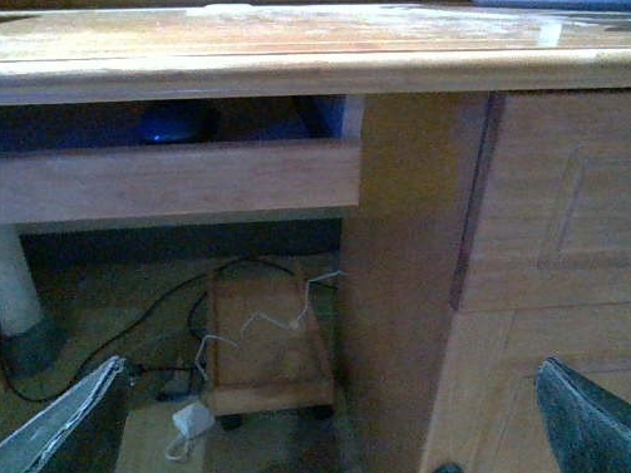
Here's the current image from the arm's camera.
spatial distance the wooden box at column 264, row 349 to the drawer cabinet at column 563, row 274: 27.9 inches
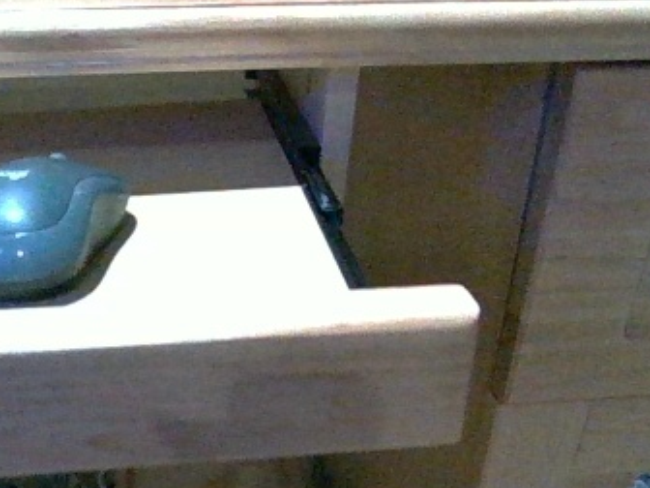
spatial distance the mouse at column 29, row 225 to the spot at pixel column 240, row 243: 3.5 inches
